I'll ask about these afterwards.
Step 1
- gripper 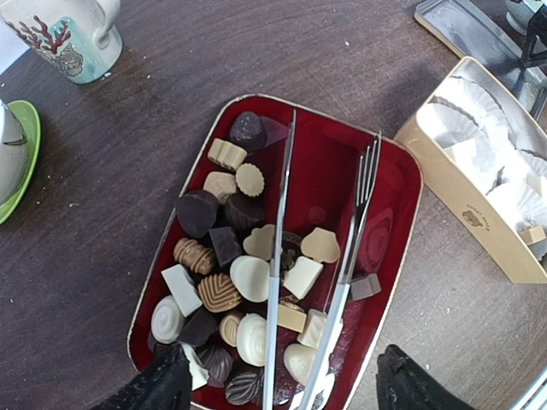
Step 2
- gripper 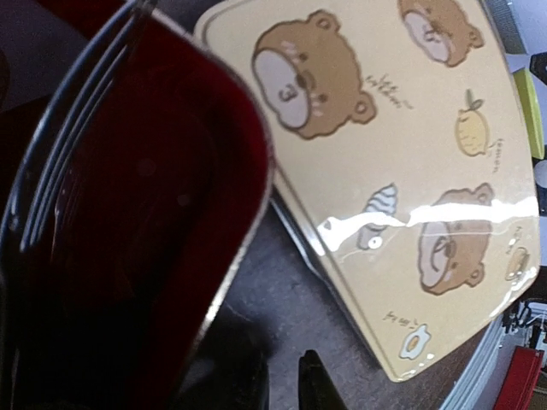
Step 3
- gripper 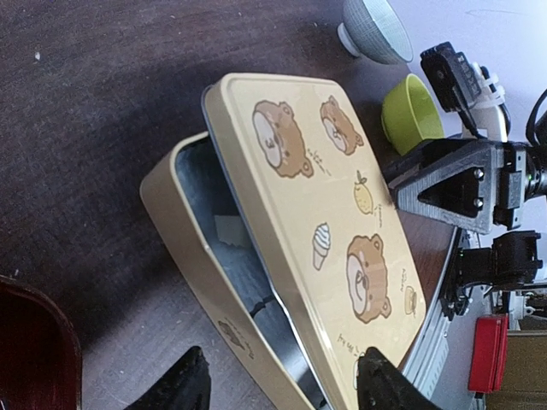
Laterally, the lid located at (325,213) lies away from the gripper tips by 1.9 cm to the right.
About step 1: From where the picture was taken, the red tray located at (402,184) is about 21.9 cm away.
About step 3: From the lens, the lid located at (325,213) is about 13.3 cm away.
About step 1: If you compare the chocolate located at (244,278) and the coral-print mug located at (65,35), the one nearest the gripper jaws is the chocolate.
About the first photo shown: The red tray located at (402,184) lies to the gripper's right.
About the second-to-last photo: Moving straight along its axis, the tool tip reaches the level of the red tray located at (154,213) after 0.5 cm.
